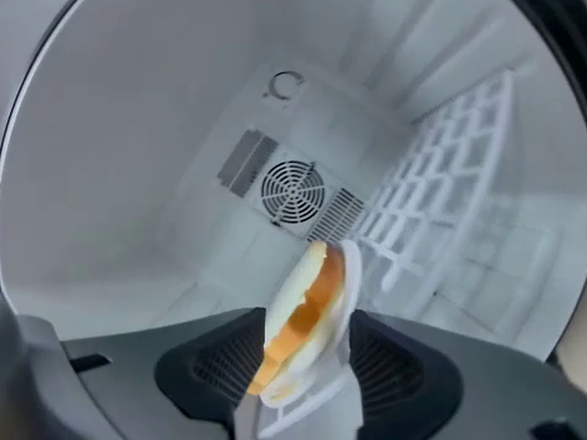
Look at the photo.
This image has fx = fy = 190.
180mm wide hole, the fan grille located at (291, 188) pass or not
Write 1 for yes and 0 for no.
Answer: 1
